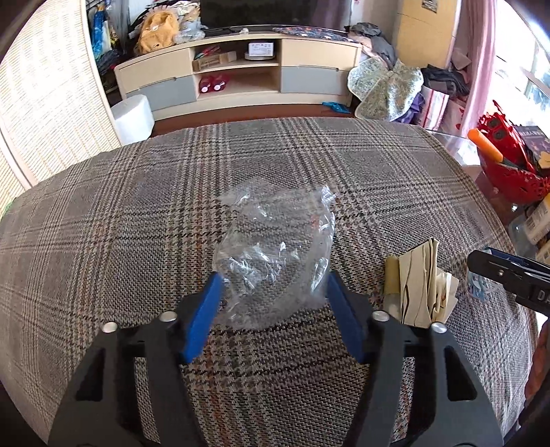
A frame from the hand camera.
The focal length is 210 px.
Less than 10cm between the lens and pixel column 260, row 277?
No.

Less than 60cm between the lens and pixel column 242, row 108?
No.

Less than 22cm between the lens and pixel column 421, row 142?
No.

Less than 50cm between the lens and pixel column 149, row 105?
No.

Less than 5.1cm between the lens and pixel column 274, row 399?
No.

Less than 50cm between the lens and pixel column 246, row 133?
Yes.

